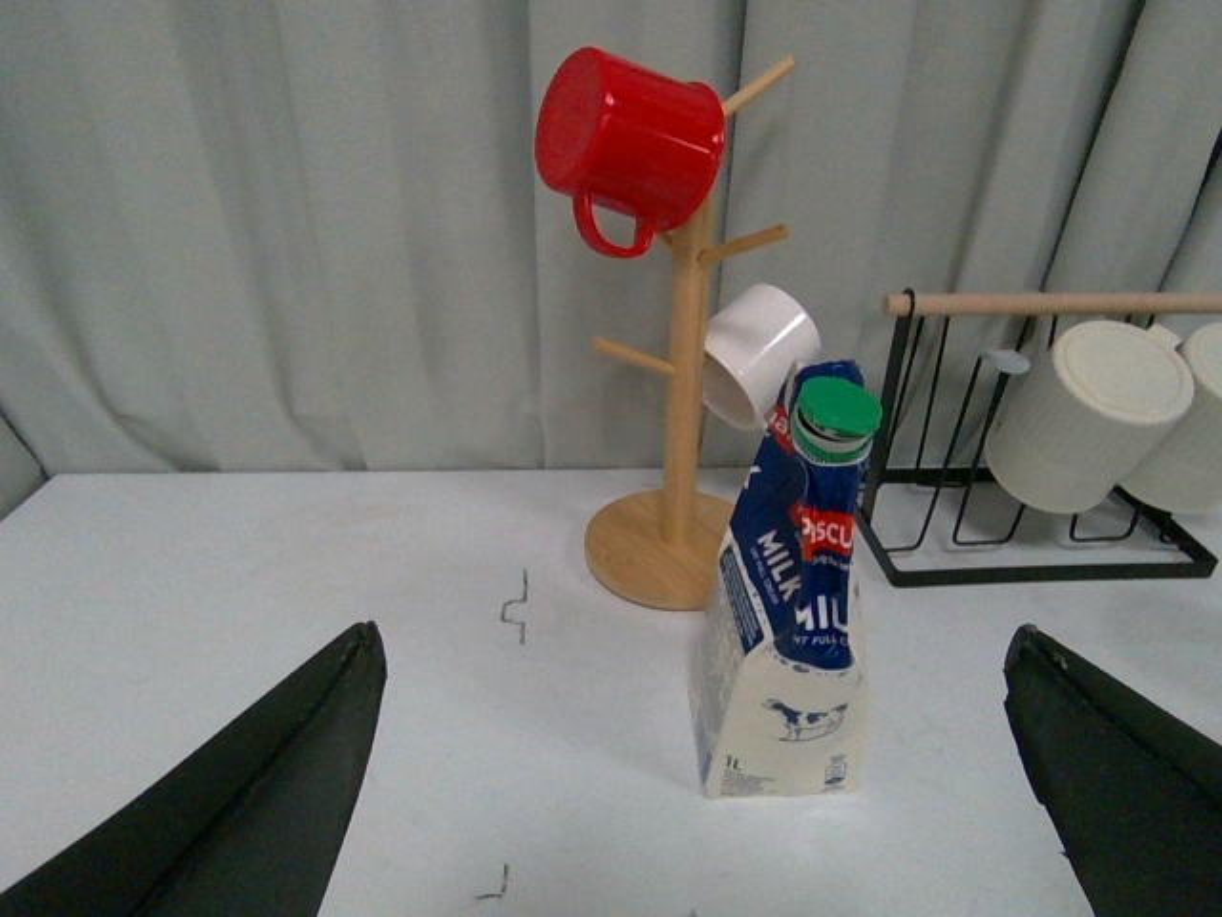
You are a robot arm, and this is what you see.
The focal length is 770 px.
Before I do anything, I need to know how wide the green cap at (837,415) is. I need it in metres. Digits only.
0.028
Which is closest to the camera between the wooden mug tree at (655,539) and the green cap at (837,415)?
green cap
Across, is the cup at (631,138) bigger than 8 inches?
No.
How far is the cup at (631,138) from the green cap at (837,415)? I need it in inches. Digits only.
6.5
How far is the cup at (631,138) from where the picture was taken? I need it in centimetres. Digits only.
34.0
